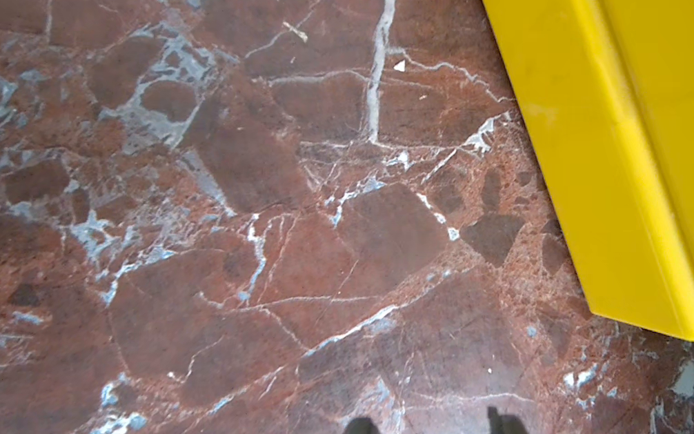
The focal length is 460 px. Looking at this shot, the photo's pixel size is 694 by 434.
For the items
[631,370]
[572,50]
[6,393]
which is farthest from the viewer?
[631,370]

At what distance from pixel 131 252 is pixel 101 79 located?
0.217ft

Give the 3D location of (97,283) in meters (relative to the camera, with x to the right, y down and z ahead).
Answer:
(-0.092, 0.023, 0.202)

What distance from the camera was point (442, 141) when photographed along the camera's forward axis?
0.709ft

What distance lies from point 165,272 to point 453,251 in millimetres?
121

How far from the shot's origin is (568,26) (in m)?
0.153

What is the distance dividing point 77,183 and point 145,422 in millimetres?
90

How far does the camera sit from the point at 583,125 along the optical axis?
166 mm

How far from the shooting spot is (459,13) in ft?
0.719

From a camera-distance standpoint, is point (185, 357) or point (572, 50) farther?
point (185, 357)

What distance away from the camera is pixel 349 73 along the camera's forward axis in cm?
21.3

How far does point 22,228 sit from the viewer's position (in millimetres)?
200

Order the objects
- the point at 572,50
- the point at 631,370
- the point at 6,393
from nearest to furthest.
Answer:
1. the point at 572,50
2. the point at 6,393
3. the point at 631,370

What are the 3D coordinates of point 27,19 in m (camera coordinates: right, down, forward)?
(-0.122, -0.073, 0.203)

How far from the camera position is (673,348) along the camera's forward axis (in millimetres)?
222

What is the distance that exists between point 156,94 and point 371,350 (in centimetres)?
13.5

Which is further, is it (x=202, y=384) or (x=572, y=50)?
(x=202, y=384)

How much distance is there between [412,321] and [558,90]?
11.4 centimetres

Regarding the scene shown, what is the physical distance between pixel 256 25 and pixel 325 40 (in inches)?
1.19

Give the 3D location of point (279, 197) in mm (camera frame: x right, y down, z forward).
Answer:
(-27, -8, 209)

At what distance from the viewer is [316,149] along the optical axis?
211 millimetres

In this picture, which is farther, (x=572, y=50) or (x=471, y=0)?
(x=471, y=0)

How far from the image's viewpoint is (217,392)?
204 mm
